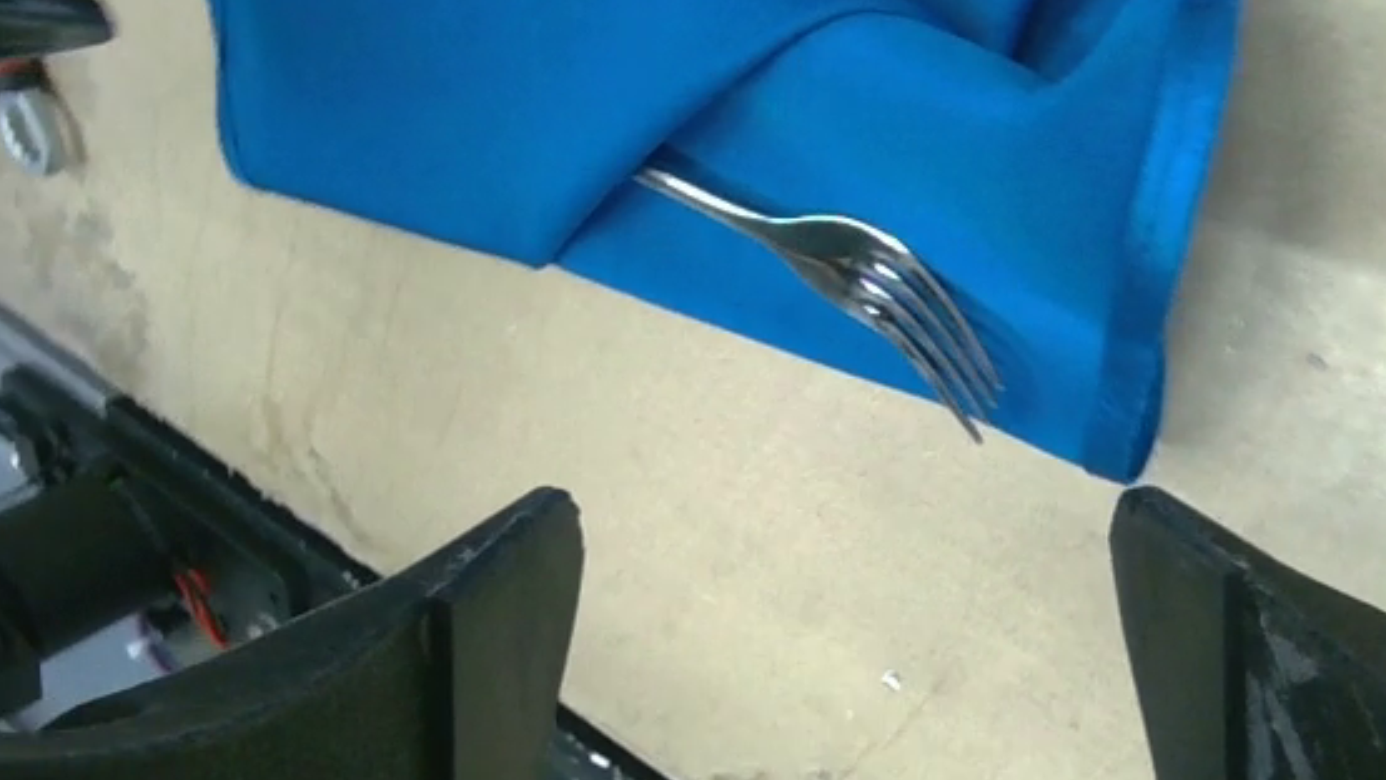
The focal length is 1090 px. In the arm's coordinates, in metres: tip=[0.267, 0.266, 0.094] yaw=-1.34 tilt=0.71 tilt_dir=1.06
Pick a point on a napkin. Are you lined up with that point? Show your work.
Napkin: at (906, 41)
Spot straight below the gripper: (1026, 364)
Offset right in the image ≈ -0.020 m
Offset up in the image ≈ 0.054 m
Image right, in the arm's axes = (cos(yaw), sin(yaw)) = (cos(-1.34), sin(-1.34)) = (0.229, -0.973)
Image up, in the arm's axes = (-sin(yaw), cos(yaw)) = (0.973, 0.229)
Move = offset right × image right + offset up × image up = -0.020 × (0.229, -0.973) + 0.054 × (0.973, 0.229) = (0.048, 0.032) m
New position = tip + move = (0.267, 0.266) + (0.048, 0.032) = (0.315, 0.298) m
Length of the move = √(0.048² + 0.032²) = 0.058 m
Lined up (within 0.02 m)? 0.058 ≥ 0.02, so no
